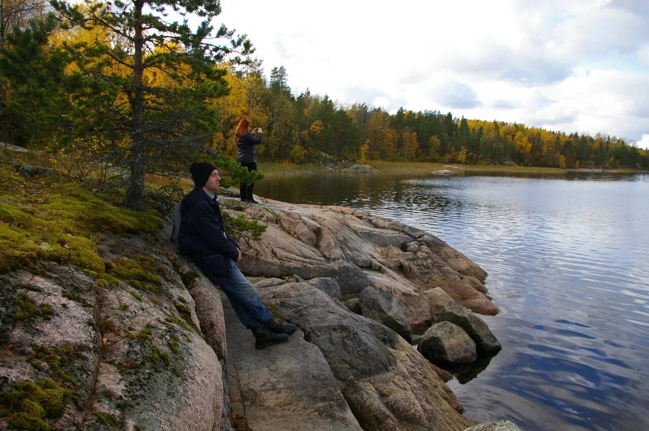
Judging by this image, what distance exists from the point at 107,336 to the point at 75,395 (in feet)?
2.83

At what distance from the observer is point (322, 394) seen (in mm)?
5414

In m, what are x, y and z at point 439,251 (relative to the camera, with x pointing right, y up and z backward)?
(5.02, -1.59, -17.84)

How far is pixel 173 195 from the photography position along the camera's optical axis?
9.30 metres

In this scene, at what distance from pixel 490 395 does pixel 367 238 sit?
29.0 ft

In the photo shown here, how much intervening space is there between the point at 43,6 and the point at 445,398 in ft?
75.3

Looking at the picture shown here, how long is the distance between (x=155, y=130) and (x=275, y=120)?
61.4 meters

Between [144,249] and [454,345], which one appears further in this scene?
[454,345]

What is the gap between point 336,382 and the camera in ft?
19.3

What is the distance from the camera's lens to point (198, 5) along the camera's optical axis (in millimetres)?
7605

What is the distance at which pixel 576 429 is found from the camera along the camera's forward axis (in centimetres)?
756

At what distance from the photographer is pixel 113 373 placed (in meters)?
3.27

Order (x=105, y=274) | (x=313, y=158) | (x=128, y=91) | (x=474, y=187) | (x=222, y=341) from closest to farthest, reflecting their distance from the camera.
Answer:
(x=105, y=274) → (x=222, y=341) → (x=128, y=91) → (x=474, y=187) → (x=313, y=158)

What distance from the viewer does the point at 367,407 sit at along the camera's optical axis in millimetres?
5918

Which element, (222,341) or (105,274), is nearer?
(105,274)

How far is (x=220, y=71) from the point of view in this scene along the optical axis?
7973 millimetres

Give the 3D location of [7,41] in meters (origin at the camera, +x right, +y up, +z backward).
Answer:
(-4.69, 2.58, -6.04)

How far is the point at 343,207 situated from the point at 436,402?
1511cm

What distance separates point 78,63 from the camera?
6.59 metres

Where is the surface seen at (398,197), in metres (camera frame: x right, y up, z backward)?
(7.28, 1.75, -40.28)

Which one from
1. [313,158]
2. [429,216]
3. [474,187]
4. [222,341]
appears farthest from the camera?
[313,158]

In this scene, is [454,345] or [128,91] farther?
[454,345]

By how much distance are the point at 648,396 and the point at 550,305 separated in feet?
16.6
